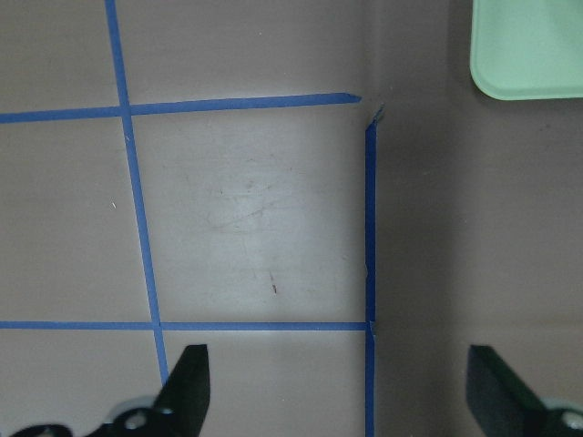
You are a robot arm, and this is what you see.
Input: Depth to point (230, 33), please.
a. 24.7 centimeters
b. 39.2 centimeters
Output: b.
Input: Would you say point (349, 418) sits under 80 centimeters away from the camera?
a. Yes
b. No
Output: a.
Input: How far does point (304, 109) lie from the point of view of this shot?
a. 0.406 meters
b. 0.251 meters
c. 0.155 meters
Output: a.
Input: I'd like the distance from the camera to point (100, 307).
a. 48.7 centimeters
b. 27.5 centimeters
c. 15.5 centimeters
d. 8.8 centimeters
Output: a.
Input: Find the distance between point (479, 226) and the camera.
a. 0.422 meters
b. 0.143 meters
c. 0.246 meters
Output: a.
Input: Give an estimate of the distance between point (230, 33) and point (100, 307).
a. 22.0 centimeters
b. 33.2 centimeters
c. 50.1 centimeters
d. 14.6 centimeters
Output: b.
